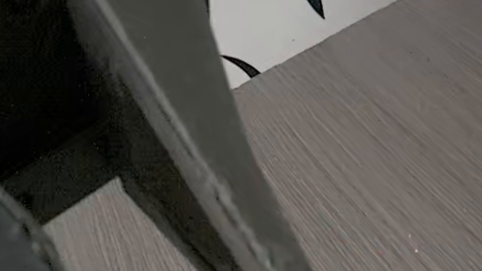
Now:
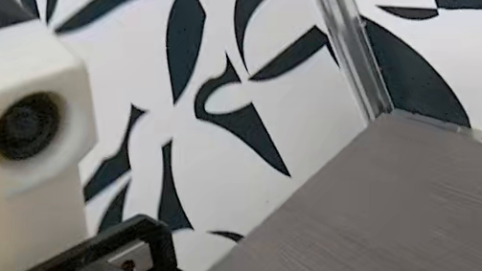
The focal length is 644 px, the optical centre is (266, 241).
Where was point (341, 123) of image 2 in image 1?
out of view
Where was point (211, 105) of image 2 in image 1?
out of view
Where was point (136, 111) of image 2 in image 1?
out of view
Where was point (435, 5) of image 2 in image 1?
out of view
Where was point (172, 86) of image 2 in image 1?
out of view
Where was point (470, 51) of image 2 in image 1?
out of view
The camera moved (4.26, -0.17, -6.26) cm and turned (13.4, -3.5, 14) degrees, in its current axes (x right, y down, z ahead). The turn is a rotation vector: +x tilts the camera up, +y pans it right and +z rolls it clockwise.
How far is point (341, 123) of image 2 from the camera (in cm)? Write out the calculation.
In image 1: out of view, so can't triangulate
Depth ≈ 86.2 cm
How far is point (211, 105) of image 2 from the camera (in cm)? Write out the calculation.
In image 1: out of view, so can't triangulate
Depth ≈ 76.6 cm
